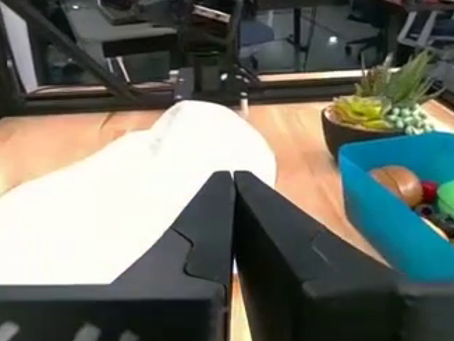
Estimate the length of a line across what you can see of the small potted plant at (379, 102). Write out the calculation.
Physical size: about 12.6 cm
Edges: (322, 118), (430, 88)
Size in the image = sqrt((430 - 322)^2 + (118 - 88)^2) = 112 px
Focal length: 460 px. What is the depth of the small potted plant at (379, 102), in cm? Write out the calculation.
Depth = focal length * physical size / size in the image = 460 * 12.6 / 112 = 51.8 cm
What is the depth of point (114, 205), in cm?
44.9
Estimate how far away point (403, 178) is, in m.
0.41
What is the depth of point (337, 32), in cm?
401.0
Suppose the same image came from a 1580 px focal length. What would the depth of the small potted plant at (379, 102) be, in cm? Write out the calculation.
Depth = focal length * physical size / size in the image = 1580 * 12.6 / 112 = 177.8 cm
